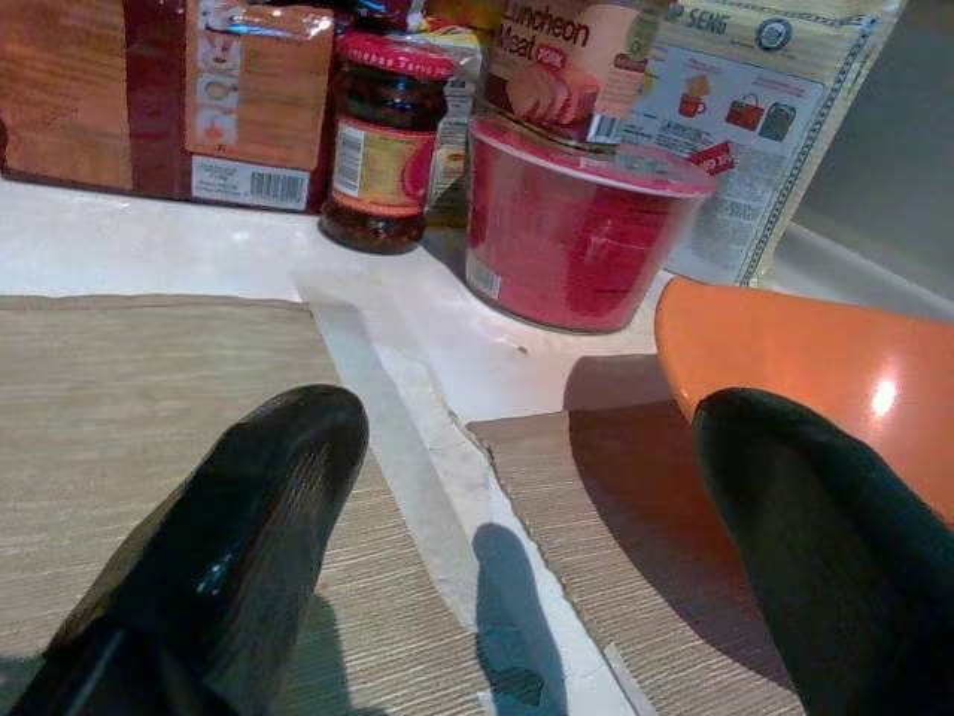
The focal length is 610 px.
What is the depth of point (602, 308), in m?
0.319
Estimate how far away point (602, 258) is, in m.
0.298
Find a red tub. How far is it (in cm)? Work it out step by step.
Location: (574, 230)
Edges: (472, 211), (668, 250)
Apparent size = √((668 − 472)² + (250 − 211)²) = 200 px
Real size ≈ 10.3 cm
Depth = focal length × real size / apparent size = 610 × 10.3 / 200 = 31.4 cm
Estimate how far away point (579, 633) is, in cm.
16.5
